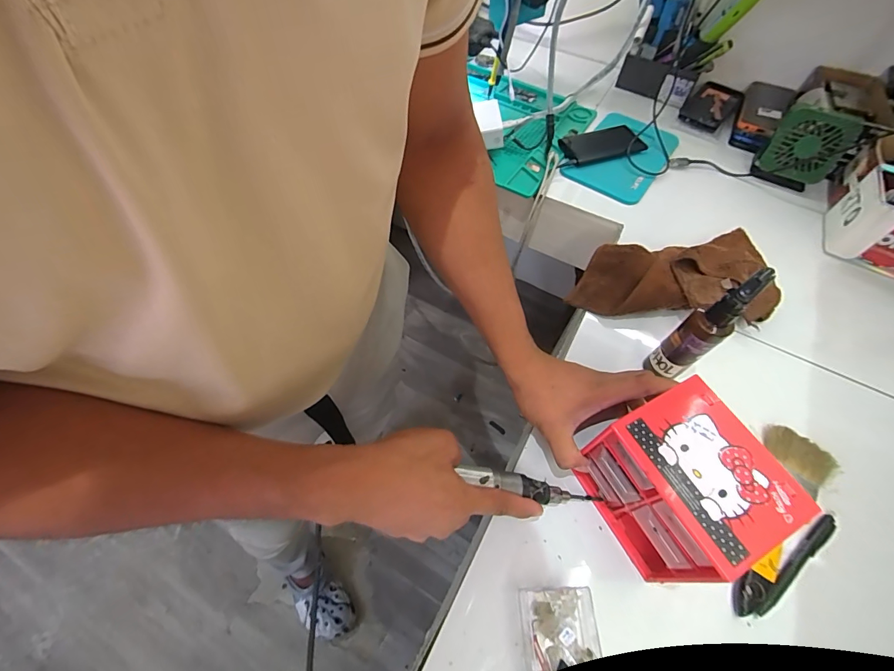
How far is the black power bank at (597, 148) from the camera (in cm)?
70.7
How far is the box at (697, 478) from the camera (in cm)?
34.7
